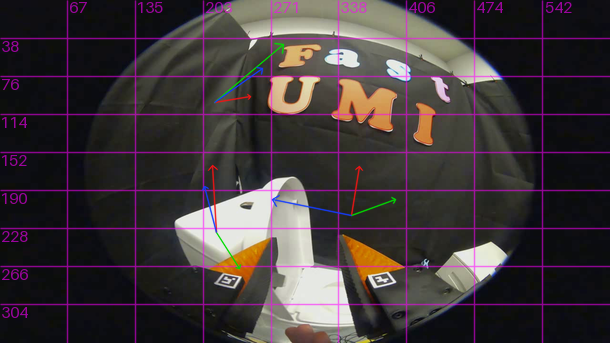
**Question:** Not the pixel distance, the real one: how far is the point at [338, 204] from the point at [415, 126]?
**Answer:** Around 87.2 centimeters.

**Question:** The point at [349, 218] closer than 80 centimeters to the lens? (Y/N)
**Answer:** N.

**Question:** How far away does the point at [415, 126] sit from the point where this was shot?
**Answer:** Around 84.5 centimeters.

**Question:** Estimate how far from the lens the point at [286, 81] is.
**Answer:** Around 94.0 centimeters.

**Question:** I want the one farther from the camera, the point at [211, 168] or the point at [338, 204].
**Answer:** The point at [338, 204].

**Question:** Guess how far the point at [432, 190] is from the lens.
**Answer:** Around 89.0 centimeters.

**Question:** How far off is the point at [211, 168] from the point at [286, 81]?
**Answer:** Around 89.3 centimeters.

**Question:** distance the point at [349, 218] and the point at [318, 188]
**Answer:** Around 35.4 centimeters.

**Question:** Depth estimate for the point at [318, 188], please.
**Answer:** Around 107.9 centimeters.

